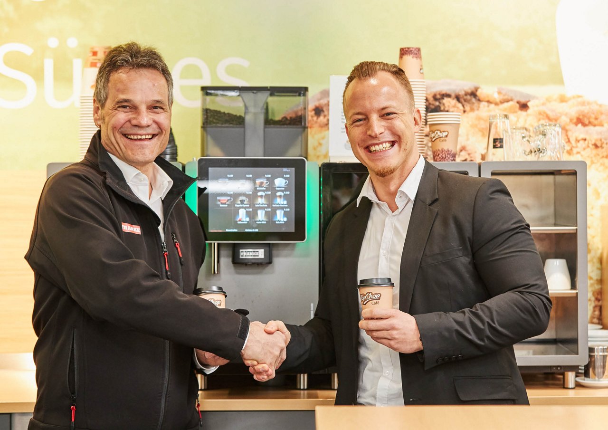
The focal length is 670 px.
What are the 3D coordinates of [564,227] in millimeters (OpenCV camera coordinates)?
(1160, 55, 2969)

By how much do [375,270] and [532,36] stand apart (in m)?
1.99

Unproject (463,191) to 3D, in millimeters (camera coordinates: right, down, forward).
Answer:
(507, -74, 2111)

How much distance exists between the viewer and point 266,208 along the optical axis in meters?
2.79

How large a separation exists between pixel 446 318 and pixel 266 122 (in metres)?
1.38

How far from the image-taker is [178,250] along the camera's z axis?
2.16 meters

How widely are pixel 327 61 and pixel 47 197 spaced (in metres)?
1.91

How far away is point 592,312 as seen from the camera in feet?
11.3

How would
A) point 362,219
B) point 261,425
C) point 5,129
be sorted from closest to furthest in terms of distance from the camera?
point 362,219
point 261,425
point 5,129

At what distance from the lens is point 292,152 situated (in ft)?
9.70

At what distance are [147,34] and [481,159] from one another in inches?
73.1

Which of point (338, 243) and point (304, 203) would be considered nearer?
point (338, 243)

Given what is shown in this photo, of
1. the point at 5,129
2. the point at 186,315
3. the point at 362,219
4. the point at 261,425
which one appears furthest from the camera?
the point at 5,129

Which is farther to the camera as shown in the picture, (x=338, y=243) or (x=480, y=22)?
(x=480, y=22)

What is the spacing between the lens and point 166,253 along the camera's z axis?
6.81 ft

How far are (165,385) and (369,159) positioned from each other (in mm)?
961

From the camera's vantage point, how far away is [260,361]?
216 centimetres

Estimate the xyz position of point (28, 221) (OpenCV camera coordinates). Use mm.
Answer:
(-1310, 29, 3162)

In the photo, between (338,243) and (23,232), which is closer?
(338,243)

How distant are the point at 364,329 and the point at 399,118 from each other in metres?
0.71

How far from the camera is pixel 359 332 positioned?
7.09ft

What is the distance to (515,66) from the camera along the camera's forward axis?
11.5ft

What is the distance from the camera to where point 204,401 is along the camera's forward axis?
2.69 metres
